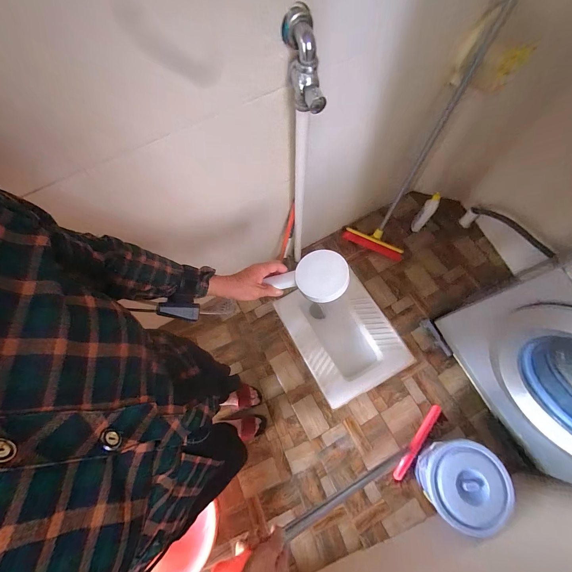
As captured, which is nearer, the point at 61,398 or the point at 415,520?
the point at 61,398

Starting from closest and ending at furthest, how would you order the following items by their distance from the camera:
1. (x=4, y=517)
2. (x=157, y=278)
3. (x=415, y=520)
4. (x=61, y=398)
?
(x=4, y=517)
(x=61, y=398)
(x=157, y=278)
(x=415, y=520)

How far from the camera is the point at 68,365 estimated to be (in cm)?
18.8

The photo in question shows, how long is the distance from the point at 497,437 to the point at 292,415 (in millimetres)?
786

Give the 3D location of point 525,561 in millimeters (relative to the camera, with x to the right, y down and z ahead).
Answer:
(685, 787, 795)

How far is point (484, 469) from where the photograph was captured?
2.832 ft

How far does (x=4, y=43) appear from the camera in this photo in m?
0.385

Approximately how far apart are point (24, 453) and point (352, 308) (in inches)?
48.83

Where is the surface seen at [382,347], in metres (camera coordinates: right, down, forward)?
(0.428, 0.274, 1.239)

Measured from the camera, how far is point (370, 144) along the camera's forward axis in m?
1.029

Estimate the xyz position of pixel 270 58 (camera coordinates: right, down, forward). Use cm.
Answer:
(-3.1, -45.4, 55.7)

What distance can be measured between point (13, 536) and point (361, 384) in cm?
117.8

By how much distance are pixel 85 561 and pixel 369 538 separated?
1.216 meters

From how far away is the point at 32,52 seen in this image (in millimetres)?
401

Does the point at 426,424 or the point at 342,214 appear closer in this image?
the point at 426,424

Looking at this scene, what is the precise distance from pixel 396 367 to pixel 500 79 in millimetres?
1053

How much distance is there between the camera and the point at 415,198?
141.9 cm

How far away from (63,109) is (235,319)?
985mm

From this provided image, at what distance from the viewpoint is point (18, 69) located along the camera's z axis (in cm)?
41.3

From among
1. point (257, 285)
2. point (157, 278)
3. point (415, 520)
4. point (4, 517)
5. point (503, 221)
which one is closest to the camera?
point (4, 517)

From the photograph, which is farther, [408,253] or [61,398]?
[408,253]

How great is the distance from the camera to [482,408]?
44.73 inches

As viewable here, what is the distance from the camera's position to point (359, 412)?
1139 millimetres
